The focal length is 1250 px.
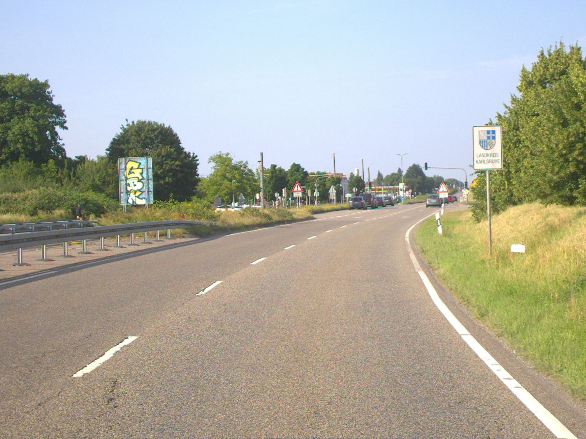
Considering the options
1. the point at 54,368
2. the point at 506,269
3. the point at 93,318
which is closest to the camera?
the point at 54,368

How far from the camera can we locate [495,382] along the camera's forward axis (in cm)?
1050

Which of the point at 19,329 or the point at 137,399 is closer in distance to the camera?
the point at 137,399

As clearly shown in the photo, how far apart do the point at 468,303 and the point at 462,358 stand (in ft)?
19.7

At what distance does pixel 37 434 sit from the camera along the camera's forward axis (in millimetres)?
8034

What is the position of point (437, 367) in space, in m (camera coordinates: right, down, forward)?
(1.31, 1.33, 11.36)

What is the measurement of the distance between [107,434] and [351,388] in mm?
2688

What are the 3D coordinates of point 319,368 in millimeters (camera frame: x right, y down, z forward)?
(231, 1305, 11024)

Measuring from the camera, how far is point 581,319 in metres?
14.1

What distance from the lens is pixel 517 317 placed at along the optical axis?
559 inches

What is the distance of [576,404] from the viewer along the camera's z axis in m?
9.29

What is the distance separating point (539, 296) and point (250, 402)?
7.98 metres

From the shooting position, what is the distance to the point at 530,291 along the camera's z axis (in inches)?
674

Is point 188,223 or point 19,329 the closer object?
point 19,329

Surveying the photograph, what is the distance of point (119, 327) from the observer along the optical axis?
1442cm

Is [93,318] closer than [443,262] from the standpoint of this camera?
Yes

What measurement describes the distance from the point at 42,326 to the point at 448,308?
571 cm

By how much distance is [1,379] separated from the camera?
10299 millimetres

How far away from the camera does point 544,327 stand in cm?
1327

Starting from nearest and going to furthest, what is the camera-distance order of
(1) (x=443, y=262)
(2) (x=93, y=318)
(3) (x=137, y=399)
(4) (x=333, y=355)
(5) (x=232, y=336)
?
(3) (x=137, y=399) → (4) (x=333, y=355) → (5) (x=232, y=336) → (2) (x=93, y=318) → (1) (x=443, y=262)

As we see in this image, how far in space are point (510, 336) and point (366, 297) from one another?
5.46 meters

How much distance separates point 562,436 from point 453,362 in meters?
3.58

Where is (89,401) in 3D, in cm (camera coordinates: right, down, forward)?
(-150, 134, 930)
